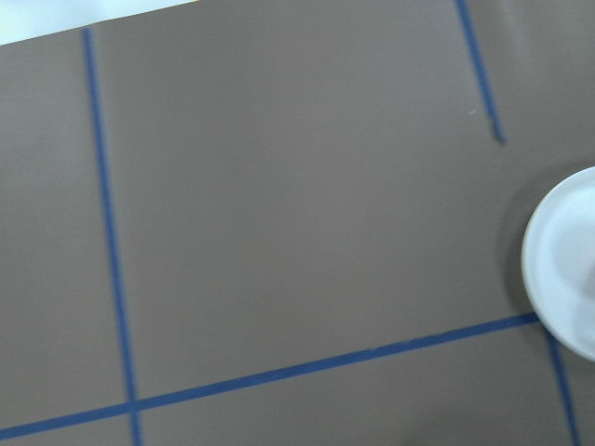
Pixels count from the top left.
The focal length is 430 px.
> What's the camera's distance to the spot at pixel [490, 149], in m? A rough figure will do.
approximately 0.44 m
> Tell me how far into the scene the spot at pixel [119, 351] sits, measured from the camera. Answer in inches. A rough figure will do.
approximately 17 in
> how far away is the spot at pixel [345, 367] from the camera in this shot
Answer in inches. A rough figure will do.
approximately 16 in
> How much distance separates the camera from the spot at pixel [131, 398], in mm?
approximately 415 mm
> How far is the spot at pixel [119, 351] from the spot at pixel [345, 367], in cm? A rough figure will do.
approximately 22 cm
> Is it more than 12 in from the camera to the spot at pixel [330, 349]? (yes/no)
yes
